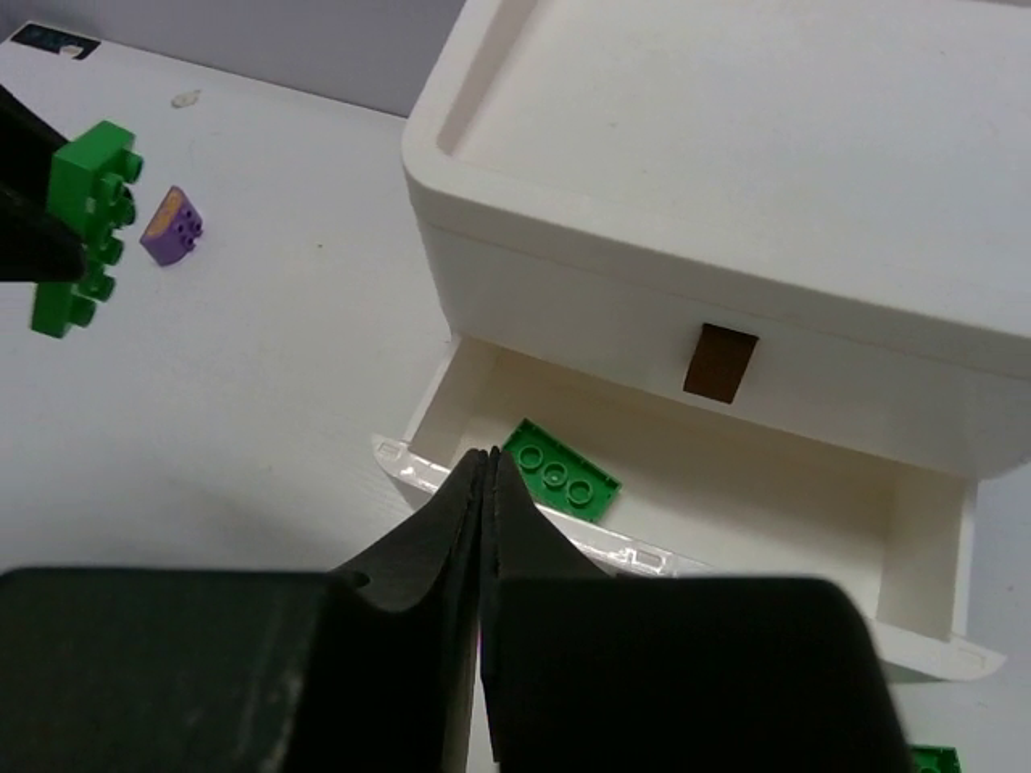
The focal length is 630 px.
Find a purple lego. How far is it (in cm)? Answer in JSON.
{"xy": [173, 229], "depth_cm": 52.5}
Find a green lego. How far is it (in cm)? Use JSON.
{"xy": [564, 482], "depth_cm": 33.4}
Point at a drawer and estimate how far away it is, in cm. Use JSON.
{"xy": [732, 495], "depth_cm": 33.4}
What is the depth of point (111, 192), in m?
0.184
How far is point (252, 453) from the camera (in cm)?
45.5
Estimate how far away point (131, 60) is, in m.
0.678
